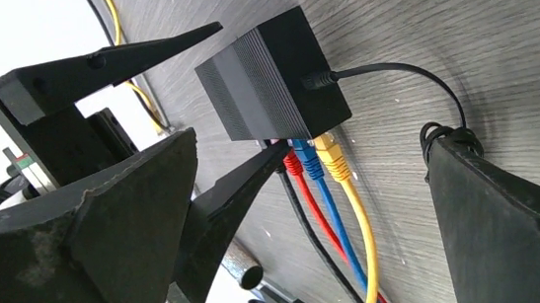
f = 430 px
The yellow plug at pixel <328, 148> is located 8.6 centimetres from the end effector's fingertips.
